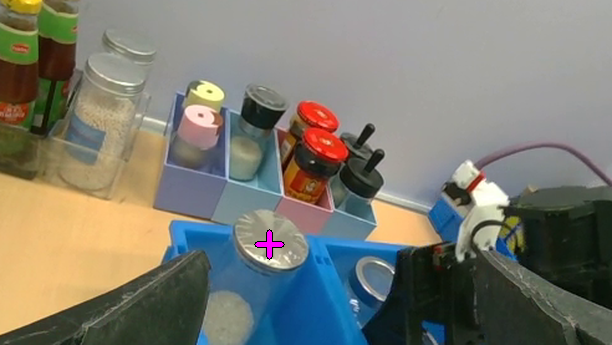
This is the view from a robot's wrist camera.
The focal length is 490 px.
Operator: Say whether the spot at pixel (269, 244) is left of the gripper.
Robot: yep
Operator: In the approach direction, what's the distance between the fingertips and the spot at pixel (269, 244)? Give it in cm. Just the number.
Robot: 15.3
